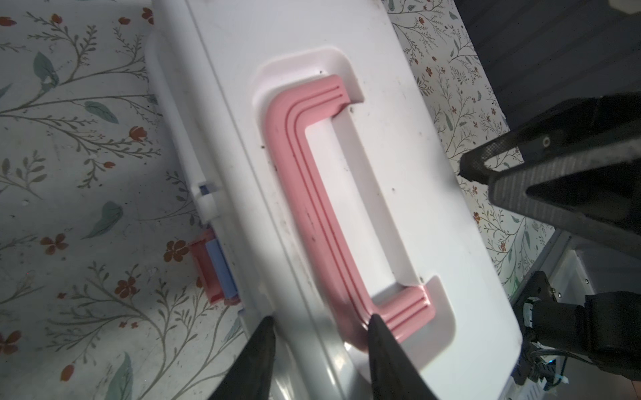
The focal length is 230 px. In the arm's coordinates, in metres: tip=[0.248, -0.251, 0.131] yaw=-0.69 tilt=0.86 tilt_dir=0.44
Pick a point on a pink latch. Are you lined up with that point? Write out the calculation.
Pink latch: pixel (314, 100)
Going straight down, the gripper lands at: (319, 330)
Offset right in the image ≈ -0.007 m
Offset up in the image ≈ 0.094 m
Image right, in the arm's axes = (cos(yaw), sin(yaw)) = (cos(-0.69), sin(-0.69)) = (0.771, -0.637)
Image up, in the arm's axes = (-sin(yaw), cos(yaw)) = (0.637, 0.771)
Move = offset right × image right + offset up × image up = -0.007 × (0.771, -0.637) + 0.094 × (0.637, 0.771) = (0.054, 0.077) m
Goal = tip + move = (0.248, -0.251) + (0.054, 0.077) = (0.302, -0.174) m
Distance to move = √(0.054² + 0.077²) = 0.094 m
Lined up (within 0.02 m)? 0.094 ≥ 0.02, so no
